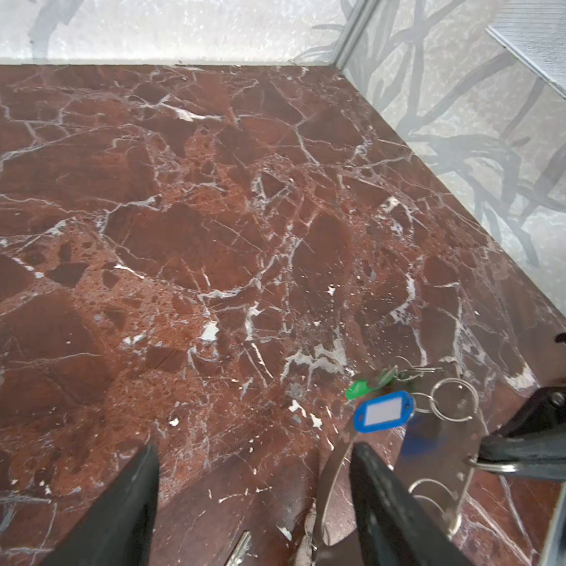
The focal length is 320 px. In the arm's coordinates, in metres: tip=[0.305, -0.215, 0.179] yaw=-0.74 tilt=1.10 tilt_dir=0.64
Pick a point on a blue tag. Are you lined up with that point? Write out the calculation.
Blue tag: pixel (381, 413)
Spot straight below the gripper: (169, 496)
Gap right in the image ≈ 0.109 m
Gap up in the image ≈ 0.038 m
Image right, in the arm's axes = (cos(yaw), sin(yaw)) = (cos(-0.74), sin(-0.74)) = (0.738, -0.674)
Image up, in the arm's axes = (-sin(yaw), cos(yaw)) = (0.674, 0.738)
Move = gap right × image right + gap up × image up = 0.109 × (0.738, -0.674) + 0.038 × (0.674, 0.738) = (0.106, -0.045) m
Goal = tip + move = (0.305, -0.215) + (0.106, -0.045) = (0.411, -0.260) m
Distance to move = √(0.106² + (-0.045)²) = 0.115 m
Lined up (within 0.02 m)? 0.115 ≥ 0.02, so no
